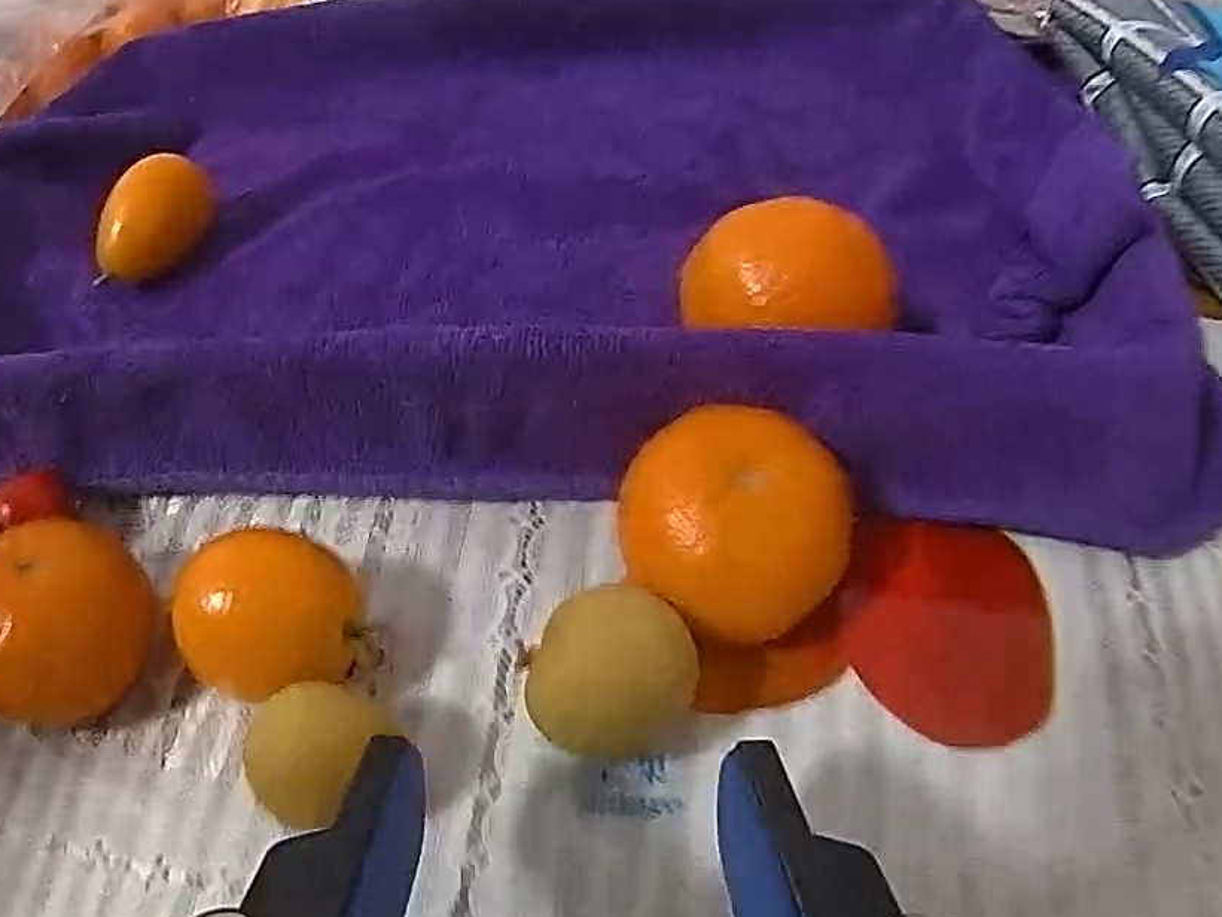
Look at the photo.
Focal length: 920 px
Query: If you measured straight from the purple towel at (465, 188) to the yellowish small fruit at (613, 672) with a ruler, what would you get in millimeters? Reply in plain English.
Result: 170 millimetres or so.
Query: Does the yellowish small fruit at (613, 672) measure less than 10 millimetres from side to side?
Result: no
Query: The purple towel at (465, 188) vs the yellowish small fruit at (613, 672), which is nearer the lens? Reply in plain English.
Result: The yellowish small fruit is closer to the camera.
